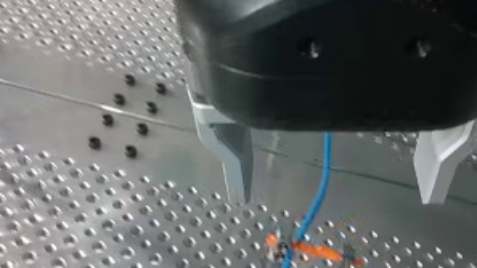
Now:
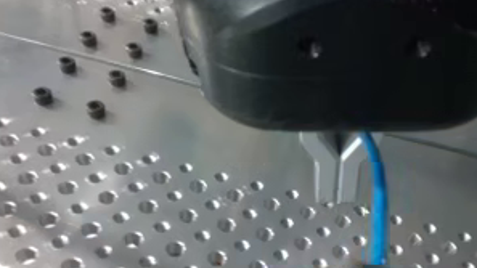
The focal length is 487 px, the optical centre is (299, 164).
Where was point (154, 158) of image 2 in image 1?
[172, 184]
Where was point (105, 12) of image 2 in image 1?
[128, 77]
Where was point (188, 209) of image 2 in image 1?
[195, 217]
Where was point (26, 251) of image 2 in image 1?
[98, 243]
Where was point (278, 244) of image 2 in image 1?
[254, 240]
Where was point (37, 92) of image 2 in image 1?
[90, 139]
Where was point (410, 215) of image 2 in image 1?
[340, 221]
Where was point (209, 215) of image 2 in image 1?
[209, 222]
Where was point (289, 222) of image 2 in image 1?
[261, 226]
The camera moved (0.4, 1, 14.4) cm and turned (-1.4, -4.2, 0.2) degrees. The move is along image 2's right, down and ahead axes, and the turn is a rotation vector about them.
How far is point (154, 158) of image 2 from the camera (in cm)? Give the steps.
Same point in image 1: (172, 184)
Lens distortion: small
Without the rotation = (172, 184) rotated by (1.4, 4.2, -0.2) degrees = (210, 172)
Shift in x = 210 - 154 = 56 px
Pixels from centre = 210 - 299 = -89 px
Depth = (focal length * move right - pixels from centre * move ahead) / shift = (487 * 0.4 - (-89) * 14.4) / 56 = (194.8 - (-1281.6)) / 56 = 1476.4 / 56 = 26.4 cm
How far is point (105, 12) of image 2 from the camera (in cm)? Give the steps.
Same point in image 1: (128, 77)
Lens distortion: small
Without the rotation = (128, 77) rotated by (1.4, 4.2, -0.2) degrees = (166, 67)
Shift in x = 166 - 105 = 61 px
Pixels from centre = 166 - 299 = -133 px
Depth = (focal length * move right - pixels from centre * move ahead) / shift = (487 * 0.4 - (-133) * 14.4) / 61 = (194.8 - (-1915.2)) / 61 = 2110 / 61 = 34.6 cm
